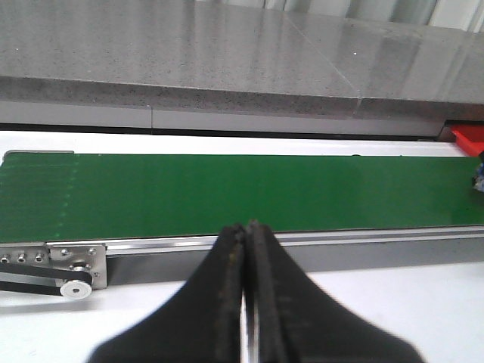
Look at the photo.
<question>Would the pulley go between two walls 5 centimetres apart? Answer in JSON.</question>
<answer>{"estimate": true}</answer>
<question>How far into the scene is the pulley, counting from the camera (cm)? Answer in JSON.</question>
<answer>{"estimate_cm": 35.8}</answer>
